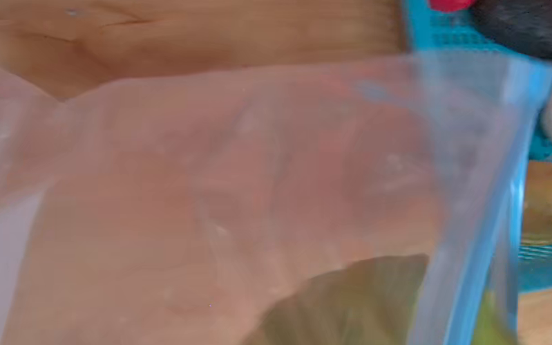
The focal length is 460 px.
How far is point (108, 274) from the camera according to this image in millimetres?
339

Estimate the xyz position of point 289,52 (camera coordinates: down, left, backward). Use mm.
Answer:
(-84, -15, -385)

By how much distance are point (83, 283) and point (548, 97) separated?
35.2 cm

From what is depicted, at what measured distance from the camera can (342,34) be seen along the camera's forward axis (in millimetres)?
391

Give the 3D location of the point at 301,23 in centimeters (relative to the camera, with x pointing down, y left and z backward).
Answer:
(-10.6, -2.4, -39.3)

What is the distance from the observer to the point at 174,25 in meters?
0.390

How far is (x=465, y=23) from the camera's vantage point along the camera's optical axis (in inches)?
15.31

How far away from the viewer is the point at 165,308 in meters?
0.331

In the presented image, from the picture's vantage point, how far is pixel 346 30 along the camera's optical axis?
1.288 ft

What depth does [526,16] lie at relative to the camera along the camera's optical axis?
0.347m

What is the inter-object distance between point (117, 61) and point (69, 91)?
34 mm

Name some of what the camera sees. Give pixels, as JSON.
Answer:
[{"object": "zipper", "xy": [473, 287]}, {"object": "single clear bag", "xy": [90, 273]}]

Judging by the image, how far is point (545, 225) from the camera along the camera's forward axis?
0.923 feet
